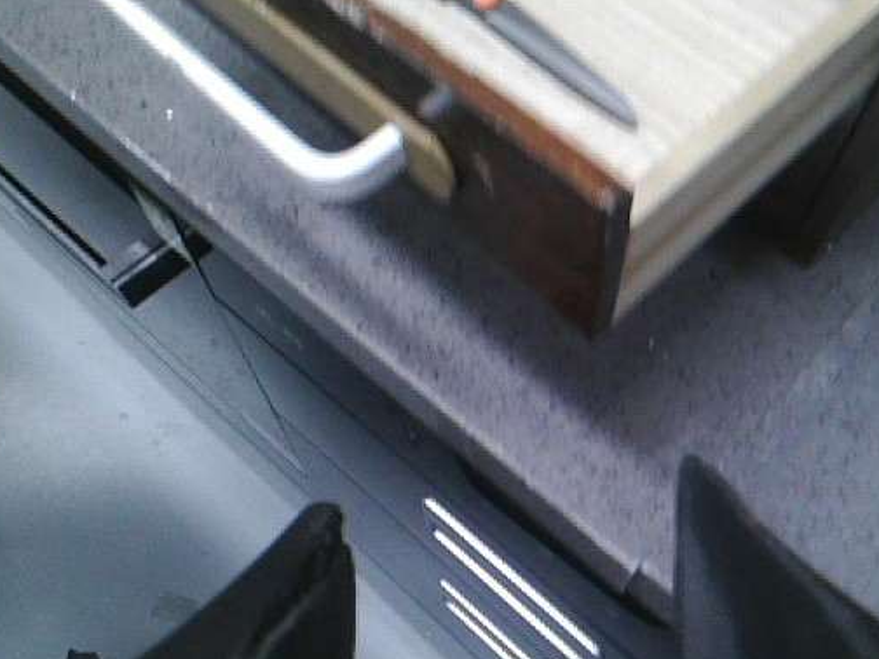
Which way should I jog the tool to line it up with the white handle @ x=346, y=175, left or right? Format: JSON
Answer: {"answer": "left"}
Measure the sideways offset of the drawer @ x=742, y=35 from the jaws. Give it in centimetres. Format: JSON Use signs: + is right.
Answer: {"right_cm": 8.3}
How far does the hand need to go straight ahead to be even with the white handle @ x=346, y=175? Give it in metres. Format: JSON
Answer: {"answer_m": 0.155}
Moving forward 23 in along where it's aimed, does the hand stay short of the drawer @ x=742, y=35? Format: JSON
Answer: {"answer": false}
